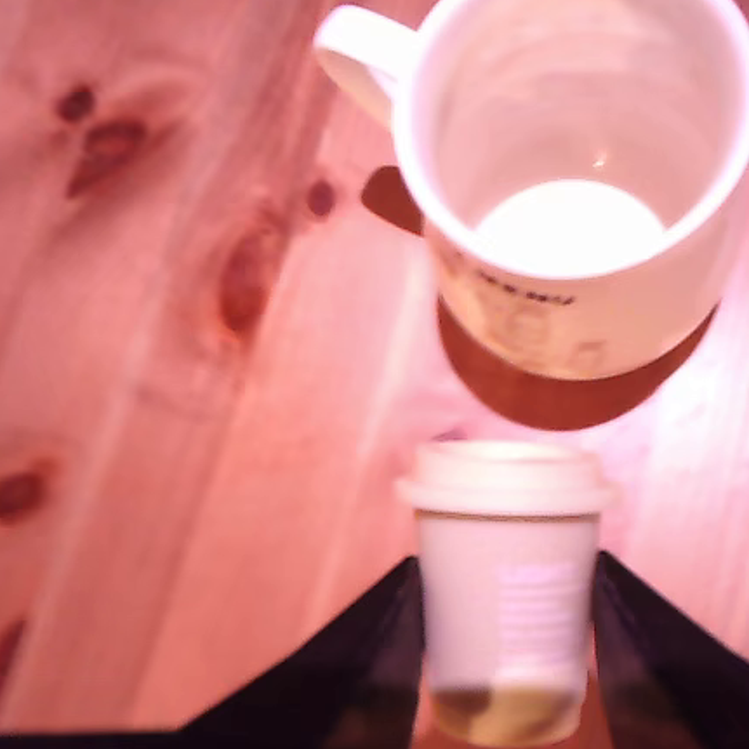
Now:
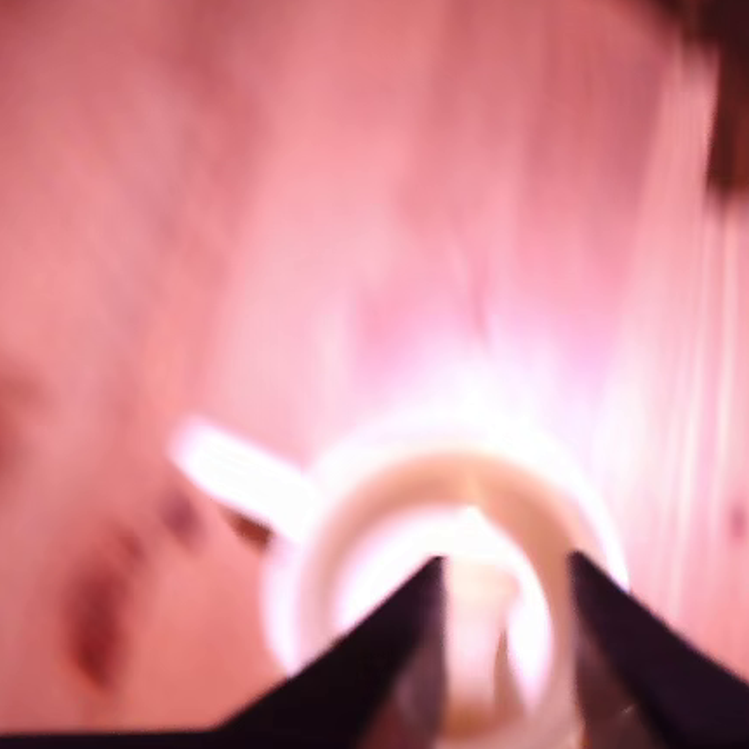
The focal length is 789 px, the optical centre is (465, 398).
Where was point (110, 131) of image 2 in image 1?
out of view
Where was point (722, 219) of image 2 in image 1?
out of view
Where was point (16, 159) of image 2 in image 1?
out of view
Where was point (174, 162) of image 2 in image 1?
out of view
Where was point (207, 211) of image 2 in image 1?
out of view
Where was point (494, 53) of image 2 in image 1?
out of view
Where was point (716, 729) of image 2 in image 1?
on the gripper
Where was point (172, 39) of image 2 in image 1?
out of view
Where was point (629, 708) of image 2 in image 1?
on the gripper
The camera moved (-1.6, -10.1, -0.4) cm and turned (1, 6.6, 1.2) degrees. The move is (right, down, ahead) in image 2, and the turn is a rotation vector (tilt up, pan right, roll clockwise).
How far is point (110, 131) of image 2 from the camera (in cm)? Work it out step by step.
Match in image 1: out of view, so can't triangulate
Estimated depth: about 31.8 cm
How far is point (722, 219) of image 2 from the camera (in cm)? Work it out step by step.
Match in image 1: out of view, so can't triangulate
Estimated depth: about 31.1 cm
